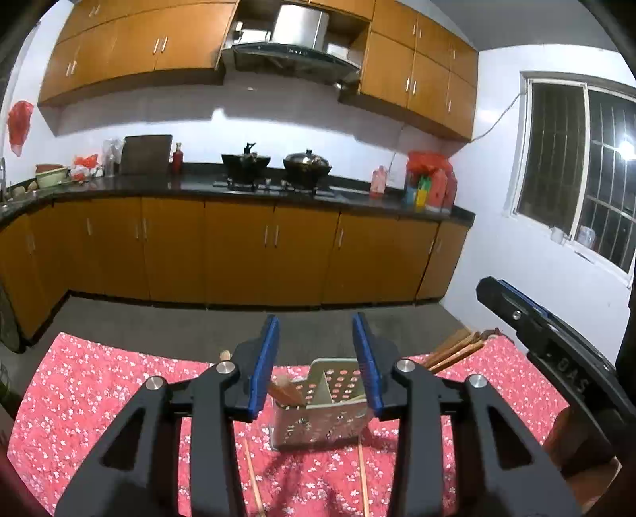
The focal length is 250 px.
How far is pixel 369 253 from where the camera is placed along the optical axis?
1.578 metres

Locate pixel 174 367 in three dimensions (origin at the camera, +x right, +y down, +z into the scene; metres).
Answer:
(-0.254, 0.194, 0.351)

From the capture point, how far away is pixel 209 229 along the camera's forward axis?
4.042 ft

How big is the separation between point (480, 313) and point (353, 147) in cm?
168.3

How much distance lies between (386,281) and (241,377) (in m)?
1.734

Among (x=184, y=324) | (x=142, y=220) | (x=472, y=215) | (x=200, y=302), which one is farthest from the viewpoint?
(x=472, y=215)

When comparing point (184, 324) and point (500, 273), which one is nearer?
point (184, 324)

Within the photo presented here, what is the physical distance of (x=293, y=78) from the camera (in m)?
1.473

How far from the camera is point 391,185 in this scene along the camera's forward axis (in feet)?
6.689

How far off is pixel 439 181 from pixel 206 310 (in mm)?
1965

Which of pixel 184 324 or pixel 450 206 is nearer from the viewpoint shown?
pixel 184 324

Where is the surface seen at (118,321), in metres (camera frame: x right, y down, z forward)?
(-1.222, 0.390, 1.104)

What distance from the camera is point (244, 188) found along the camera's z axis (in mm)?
1282

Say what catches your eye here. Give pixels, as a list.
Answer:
- red cloth (99,390)

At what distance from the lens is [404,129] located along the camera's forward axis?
1856mm

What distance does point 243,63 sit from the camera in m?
1.180

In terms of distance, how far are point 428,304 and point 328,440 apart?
6.589 ft

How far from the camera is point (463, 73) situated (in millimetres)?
1360
